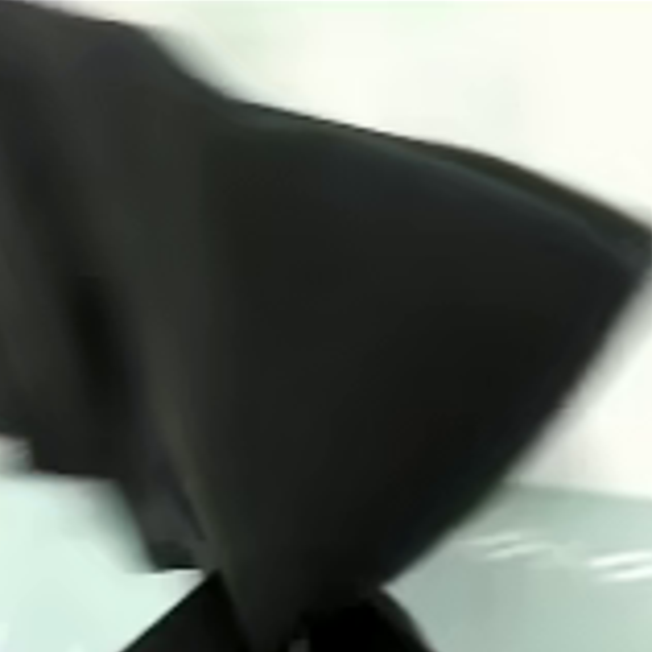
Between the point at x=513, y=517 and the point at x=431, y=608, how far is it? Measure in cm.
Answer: About 4.6 centimetres.
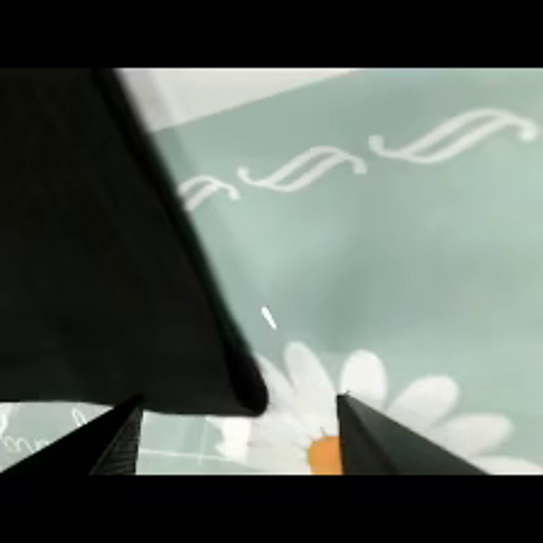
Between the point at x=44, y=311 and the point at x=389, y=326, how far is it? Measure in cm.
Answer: About 14.8 centimetres.
